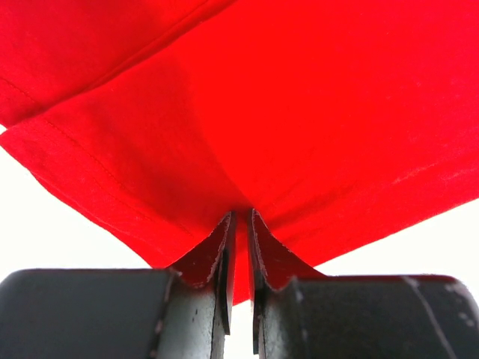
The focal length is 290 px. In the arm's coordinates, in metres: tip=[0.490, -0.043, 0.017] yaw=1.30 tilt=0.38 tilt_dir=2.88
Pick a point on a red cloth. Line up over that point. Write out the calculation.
Red cloth: at (163, 116)
Where the gripper would land: (240, 217)
Gap right in the image: about -0.031 m
Gap up in the image: about 0.054 m
Image right, in the arm's axes = (cos(yaw), sin(yaw)) = (cos(1.30), sin(1.30)) = (0.267, 0.964)
Image up, in the arm's axes = (-sin(yaw), cos(yaw)) = (-0.964, 0.267)
Move = gap right * image right + gap up * image up = -0.031 * (0.267, 0.964) + 0.054 * (-0.964, 0.267) = (-0.060, -0.015) m
New position = tip + move = (0.490, -0.043) + (-0.060, -0.015) = (0.430, -0.058) m
Length of the move = sqrt((-0.060)^2 + (-0.015)^2) = 0.062 m
Already lined up (within 0.02 m)? 0.062 >= 0.02, so no
